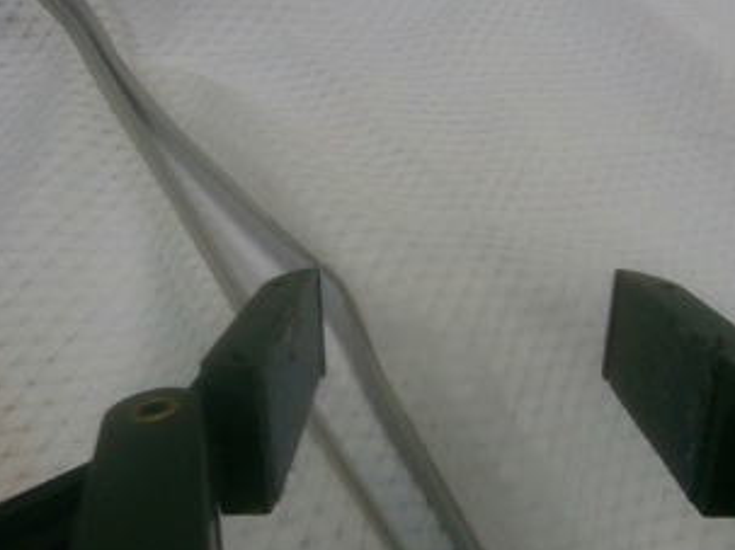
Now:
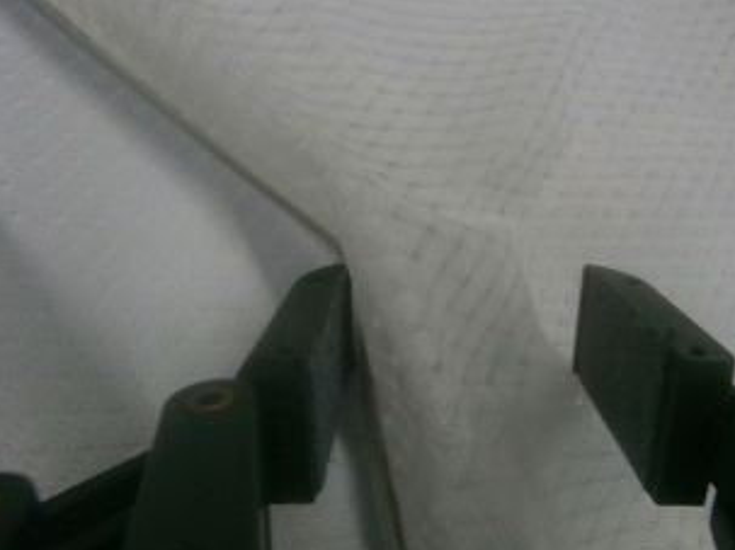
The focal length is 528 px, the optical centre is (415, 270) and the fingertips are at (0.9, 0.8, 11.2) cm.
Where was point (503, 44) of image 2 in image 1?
[483, 111]
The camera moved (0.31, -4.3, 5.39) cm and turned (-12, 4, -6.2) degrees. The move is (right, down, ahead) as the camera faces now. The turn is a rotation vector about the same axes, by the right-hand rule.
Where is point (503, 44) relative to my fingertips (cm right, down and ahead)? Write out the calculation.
Match in image 1: (483, 111)
Lens distortion: small
Without the rotation = (483, 111) rotated by (12, -4, 6.2) degrees = (475, -10)
Shift in y = -10 - 44 = -54 px
Pixels from centre = -10 - 270 = -280 px
Depth = (focal length * move down - pixels from centre * move ahead) / shift = (528 * (-4.3) - (-280) * 5.39) / (-54) = (-2270.4 - (-1509.2)) / (-54) = -761.2 / (-54) = 14.1 cm
Right of the camera = (x - centre x) * depth / focal length = (503 - 415) * 14.1 / 528 = 2.4 cm
Down from the camera = (y - centre y) * depth / focal length = (44 - 270) * 14.1 / 528 = -6.0 cm
Offset = (right, down, depth) - fingertips = (2.4, -6.0, 14.1) - (0.9, 0.8, 11.2) = (1.5, -6.8, 2.9) cm
Between the fingers? no
